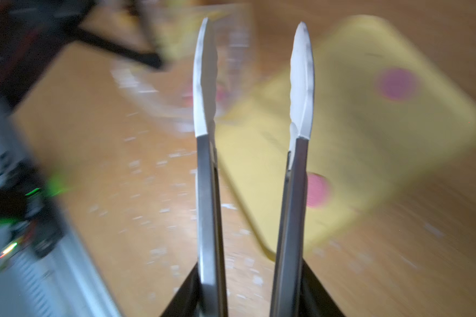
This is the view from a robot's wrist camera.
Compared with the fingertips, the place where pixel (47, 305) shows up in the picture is lower.
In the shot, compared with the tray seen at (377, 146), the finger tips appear lower.
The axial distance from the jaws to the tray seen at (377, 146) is 16 cm.
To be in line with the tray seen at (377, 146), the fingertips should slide 17 cm right.
